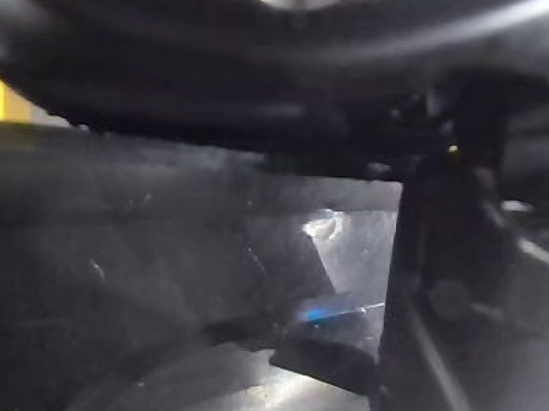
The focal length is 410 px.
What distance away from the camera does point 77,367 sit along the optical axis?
0.210 ft

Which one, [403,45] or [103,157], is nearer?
[403,45]

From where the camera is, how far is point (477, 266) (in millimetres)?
45

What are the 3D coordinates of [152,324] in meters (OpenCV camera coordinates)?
(-0.020, 0.020, 0.067)

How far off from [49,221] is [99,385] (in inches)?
1.10

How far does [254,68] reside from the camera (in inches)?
1.73

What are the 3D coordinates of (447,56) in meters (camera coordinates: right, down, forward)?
(0.016, -0.014, 0.040)

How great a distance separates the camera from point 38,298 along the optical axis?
62 millimetres

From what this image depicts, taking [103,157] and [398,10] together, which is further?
[103,157]

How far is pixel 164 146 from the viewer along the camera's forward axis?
6.3 centimetres

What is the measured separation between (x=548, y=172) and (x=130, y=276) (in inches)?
2.28

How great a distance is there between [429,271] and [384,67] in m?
0.02

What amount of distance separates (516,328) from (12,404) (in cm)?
7.3

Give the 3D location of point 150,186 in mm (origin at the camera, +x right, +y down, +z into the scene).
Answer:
(-19, -3, 64)

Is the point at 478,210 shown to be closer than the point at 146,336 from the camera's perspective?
Yes

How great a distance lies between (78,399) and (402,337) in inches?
2.13

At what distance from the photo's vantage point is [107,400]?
6.8 centimetres

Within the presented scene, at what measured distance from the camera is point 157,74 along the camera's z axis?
0.05m

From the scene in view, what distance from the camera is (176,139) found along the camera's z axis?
0.06 meters

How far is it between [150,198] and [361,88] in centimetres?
3.6

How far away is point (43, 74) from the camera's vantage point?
5.2 centimetres
